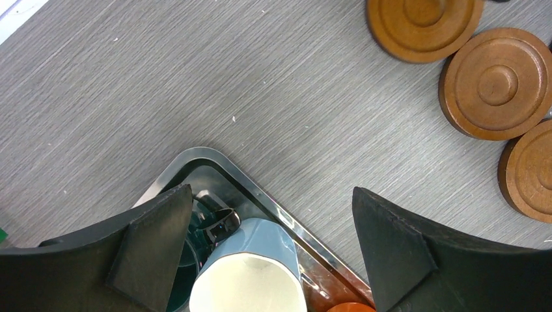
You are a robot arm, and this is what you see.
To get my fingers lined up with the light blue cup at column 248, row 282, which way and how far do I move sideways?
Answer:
Left: 1.9 cm
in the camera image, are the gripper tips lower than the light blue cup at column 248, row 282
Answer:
No
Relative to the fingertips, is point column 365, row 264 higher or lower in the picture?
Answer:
Lower
